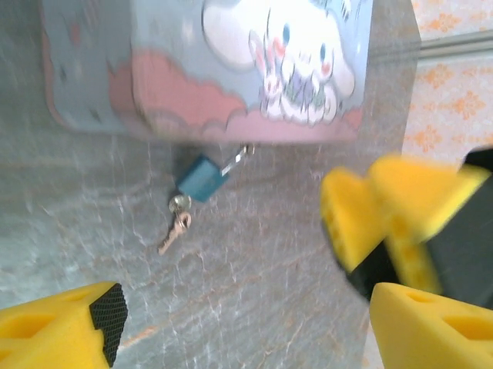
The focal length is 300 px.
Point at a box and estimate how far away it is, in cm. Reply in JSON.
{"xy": [211, 71], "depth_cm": 9.9}
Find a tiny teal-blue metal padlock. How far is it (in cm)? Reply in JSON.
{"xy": [204, 177], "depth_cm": 17.5}
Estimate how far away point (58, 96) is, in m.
0.123
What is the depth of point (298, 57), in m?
0.138
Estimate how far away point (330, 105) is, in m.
0.169
